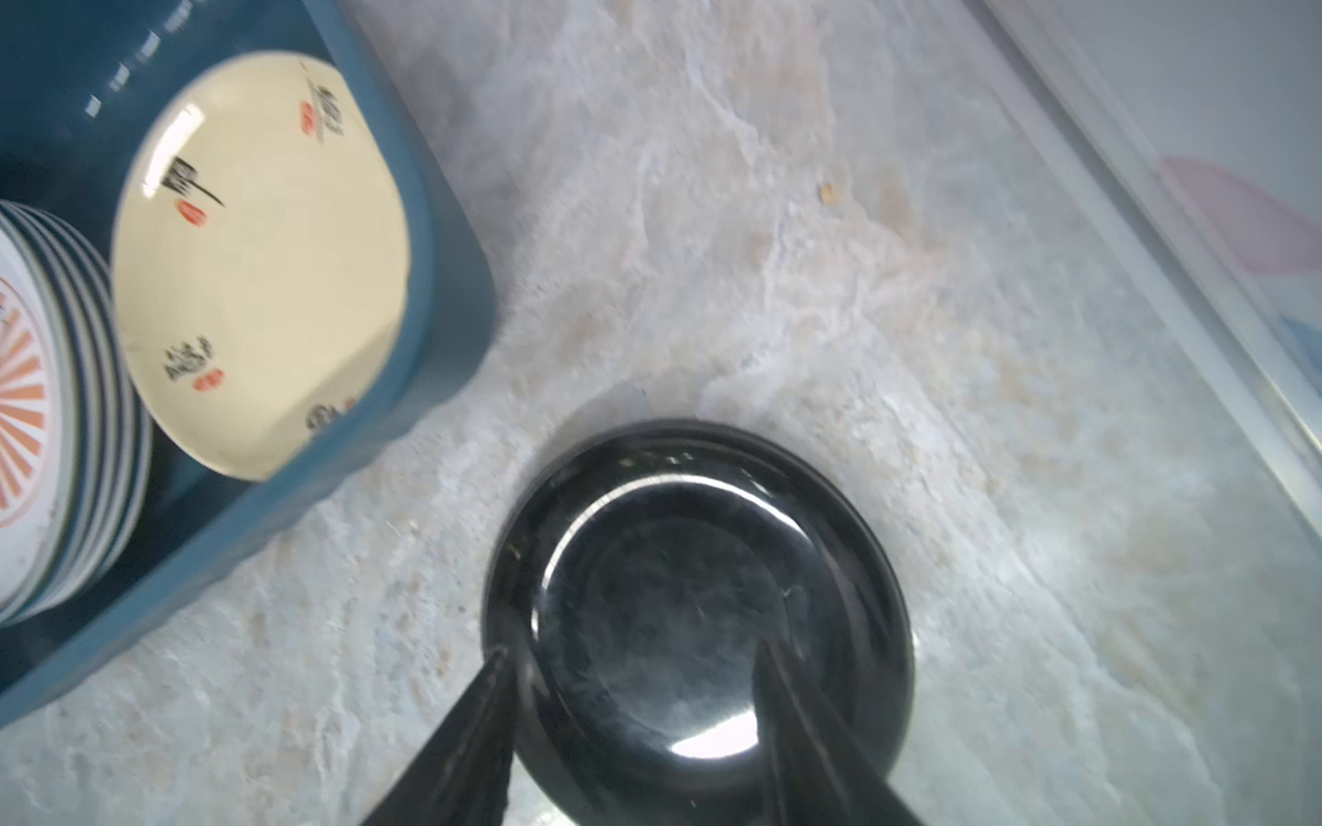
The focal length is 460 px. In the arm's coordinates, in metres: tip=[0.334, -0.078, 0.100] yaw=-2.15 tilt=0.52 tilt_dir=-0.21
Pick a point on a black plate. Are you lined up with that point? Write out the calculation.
Black plate: at (687, 608)
Spot straight below the gripper: (679, 558)
Offset right in the picture ~ 0.003 m
Offset up in the picture ~ -0.019 m
Picture right, in the arm's axes = (cos(yaw), sin(yaw)) = (cos(-2.15), sin(-2.15)) = (-0.547, -0.837)
Picture up, in the arm's axes = (-sin(yaw), cos(yaw)) = (0.837, -0.547)
Move = offset right * picture right + offset up * picture up = 0.003 * (-0.547, -0.837) + (-0.019) * (0.837, -0.547) = (-0.018, 0.008) m
Goal = tip + move = (0.334, -0.078) + (-0.018, 0.008) = (0.316, -0.070) m
Distance to move = sqrt((-0.018)**2 + 0.008**2) = 0.01970 m
Lined up (within 0.02 m)? 0.01970 < 0.02, so yes
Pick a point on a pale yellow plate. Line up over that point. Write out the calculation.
Pale yellow plate: at (257, 263)
Spot straight below the gripper: (679, 558)
Offset right in the picture ~ -0.183 m
Offset up in the picture ~ 0.111 m
Picture right, in the arm's axes = (cos(yaw), sin(yaw)) = (cos(-2.15), sin(-2.15)) = (-0.547, -0.837)
Picture up, in the arm's axes = (-sin(yaw), cos(yaw)) = (0.837, -0.547)
Move = offset right * picture right + offset up * picture up = -0.183 * (-0.547, -0.837) + 0.111 * (0.837, -0.547) = (0.193, 0.092) m
Goal = tip + move = (0.334, -0.078) + (0.193, 0.092) = (0.527, 0.014) m
Distance to move = sqrt(0.193**2 + 0.092**2) = 0.214 m
Lined up to begin with (within 0.02 m)? 0.214 >= 0.02, so no
